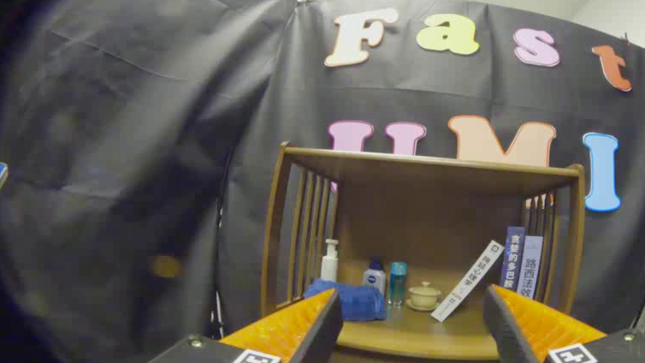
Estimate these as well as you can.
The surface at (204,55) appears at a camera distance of 30.4 inches.
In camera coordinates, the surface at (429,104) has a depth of 32.9 inches.
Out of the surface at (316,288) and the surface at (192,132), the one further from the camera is the surface at (192,132).
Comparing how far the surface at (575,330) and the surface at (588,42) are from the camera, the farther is the surface at (588,42).
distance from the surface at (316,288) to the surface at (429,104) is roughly 28.1 inches
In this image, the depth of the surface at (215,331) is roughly 30.8 inches.
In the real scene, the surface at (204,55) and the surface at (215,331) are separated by 39.9 inches, point to point.
